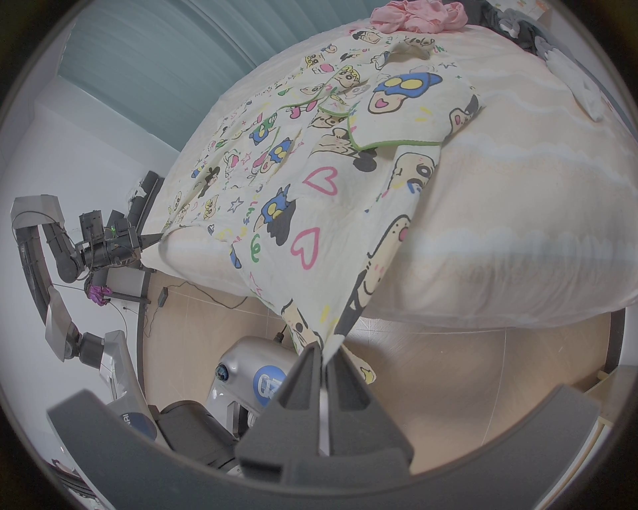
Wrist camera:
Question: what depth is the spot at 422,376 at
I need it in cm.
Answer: The spot at 422,376 sits about 37.9 centimeters away.

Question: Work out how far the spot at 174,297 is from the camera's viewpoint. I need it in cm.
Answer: 114.3 centimeters, roughly.

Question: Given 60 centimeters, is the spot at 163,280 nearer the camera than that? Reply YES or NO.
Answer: NO

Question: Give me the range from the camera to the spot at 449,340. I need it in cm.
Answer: About 38.2 centimeters.

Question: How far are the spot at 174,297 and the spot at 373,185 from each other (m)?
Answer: Somewhere around 1.664 meters.

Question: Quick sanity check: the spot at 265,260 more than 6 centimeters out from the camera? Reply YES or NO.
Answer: YES

